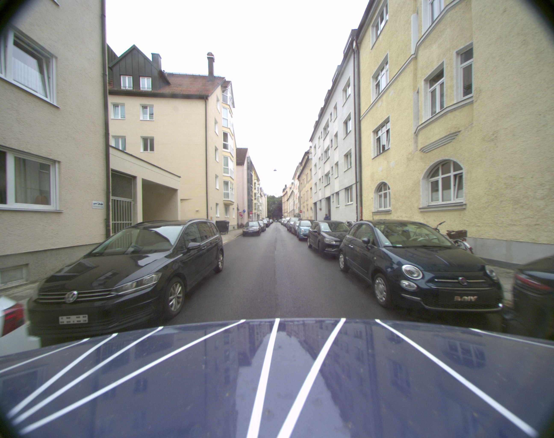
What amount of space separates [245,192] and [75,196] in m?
30.9

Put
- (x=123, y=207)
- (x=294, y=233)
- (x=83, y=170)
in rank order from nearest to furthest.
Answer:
(x=83, y=170), (x=123, y=207), (x=294, y=233)

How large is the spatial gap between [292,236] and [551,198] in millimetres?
15538

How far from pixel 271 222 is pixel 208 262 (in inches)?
2422

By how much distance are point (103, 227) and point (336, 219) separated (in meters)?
16.9

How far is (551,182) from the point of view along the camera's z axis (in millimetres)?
4078

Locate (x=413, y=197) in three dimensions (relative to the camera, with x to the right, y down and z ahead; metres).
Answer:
(5.71, -0.97, 8.18)

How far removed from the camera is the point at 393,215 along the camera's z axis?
966 cm

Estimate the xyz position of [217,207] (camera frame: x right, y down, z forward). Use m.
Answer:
(-6.13, -1.42, 19.80)

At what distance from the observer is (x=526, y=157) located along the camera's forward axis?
14.7ft

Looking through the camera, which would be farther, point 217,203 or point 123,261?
point 217,203

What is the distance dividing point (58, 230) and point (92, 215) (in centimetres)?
102

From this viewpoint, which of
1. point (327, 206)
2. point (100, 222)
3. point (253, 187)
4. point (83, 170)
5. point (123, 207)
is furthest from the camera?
point (253, 187)

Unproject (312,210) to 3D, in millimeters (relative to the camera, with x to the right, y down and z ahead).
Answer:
(5624, -1720, 31456)

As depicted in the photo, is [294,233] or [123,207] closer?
[123,207]

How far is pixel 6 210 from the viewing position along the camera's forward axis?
4241 millimetres

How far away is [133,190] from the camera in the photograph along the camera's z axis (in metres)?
7.96

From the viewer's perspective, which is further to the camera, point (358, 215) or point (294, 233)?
point (294, 233)

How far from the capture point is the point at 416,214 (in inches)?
318

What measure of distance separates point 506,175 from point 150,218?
583 inches

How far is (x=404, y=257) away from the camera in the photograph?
3.30 m

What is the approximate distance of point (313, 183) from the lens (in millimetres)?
30141

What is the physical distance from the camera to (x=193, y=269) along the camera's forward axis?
399 cm
